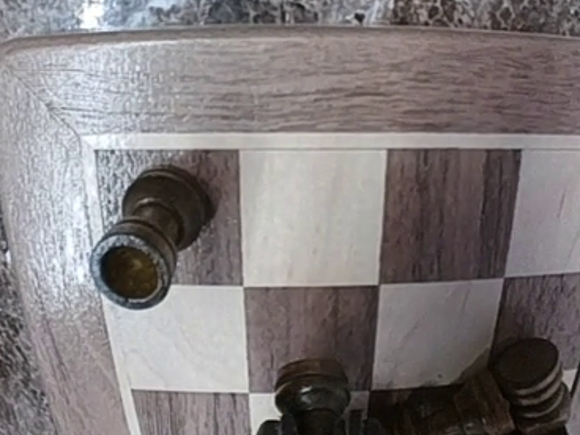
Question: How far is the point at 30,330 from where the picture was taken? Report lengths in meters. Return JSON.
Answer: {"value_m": 0.122}

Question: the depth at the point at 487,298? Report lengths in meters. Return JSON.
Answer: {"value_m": 0.120}

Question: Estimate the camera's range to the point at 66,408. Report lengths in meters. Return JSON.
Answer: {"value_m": 0.131}

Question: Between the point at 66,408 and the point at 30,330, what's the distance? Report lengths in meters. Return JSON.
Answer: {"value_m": 0.026}

